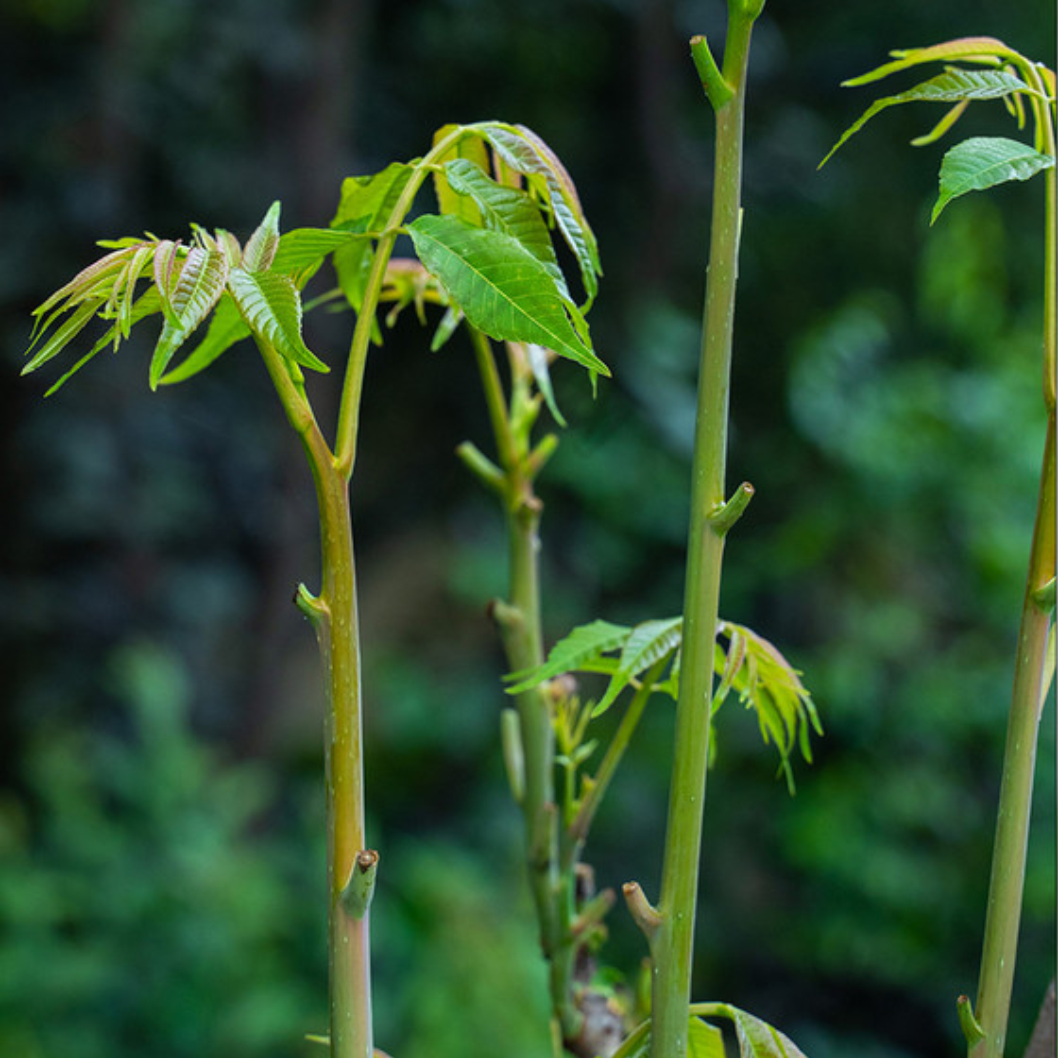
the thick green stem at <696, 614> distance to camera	29.1 inches
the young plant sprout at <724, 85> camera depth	28.4 inches
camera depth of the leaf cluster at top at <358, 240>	29.1 inches
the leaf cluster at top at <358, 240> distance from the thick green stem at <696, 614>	6.6 inches
